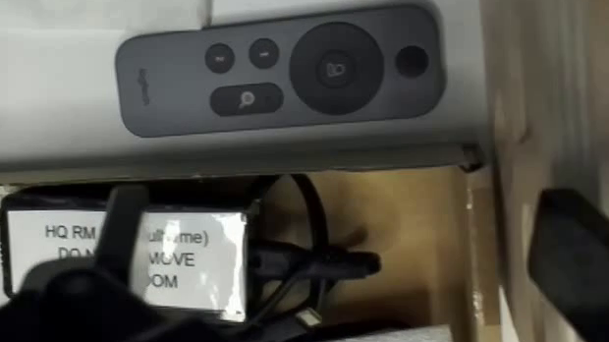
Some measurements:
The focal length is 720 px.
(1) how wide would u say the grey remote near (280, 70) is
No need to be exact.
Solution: 47 mm
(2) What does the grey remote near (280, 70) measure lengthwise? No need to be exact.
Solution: 141 mm
